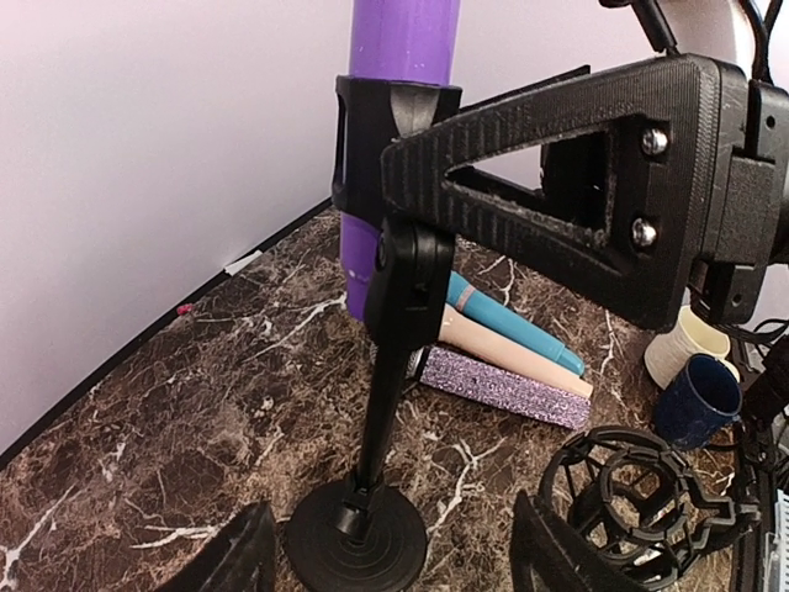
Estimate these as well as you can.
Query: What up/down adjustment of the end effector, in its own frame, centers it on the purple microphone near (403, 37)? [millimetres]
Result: up 110
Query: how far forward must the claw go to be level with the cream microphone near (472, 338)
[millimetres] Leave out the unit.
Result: 337
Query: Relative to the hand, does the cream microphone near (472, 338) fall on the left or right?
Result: right
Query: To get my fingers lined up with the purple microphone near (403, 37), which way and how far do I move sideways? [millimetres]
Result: right 2
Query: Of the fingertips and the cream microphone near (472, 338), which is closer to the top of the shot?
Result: the cream microphone near (472, 338)
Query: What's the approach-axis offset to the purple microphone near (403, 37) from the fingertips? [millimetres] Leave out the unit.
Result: 53
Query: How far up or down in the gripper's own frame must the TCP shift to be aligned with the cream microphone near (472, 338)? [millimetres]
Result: down 139
